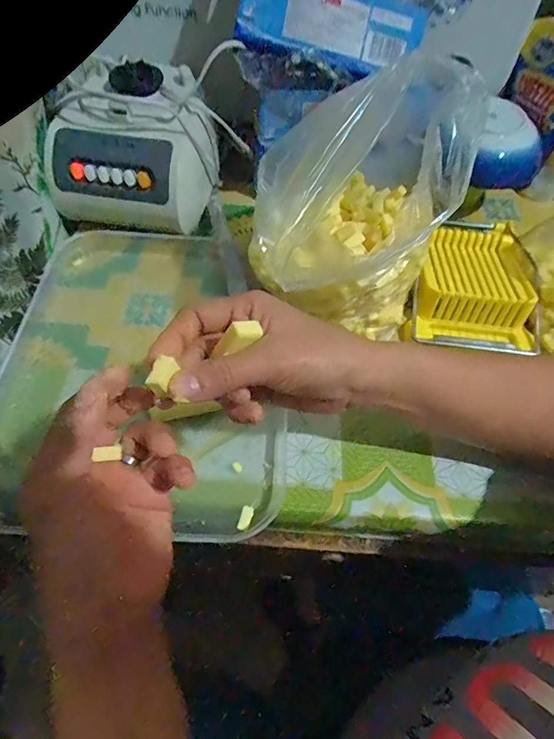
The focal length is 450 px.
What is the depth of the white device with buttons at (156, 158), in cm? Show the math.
Endpoints: (43, 144), (245, 145)
Actual size ~ 21.5 cm
Apparent size = sqrt((245 - 43)**2 + (145 - 144)**2) = 202 px
Distance from the camera = focal length * actual size / apparent size = 450 * 21.5 / 202 = 47.9 cm
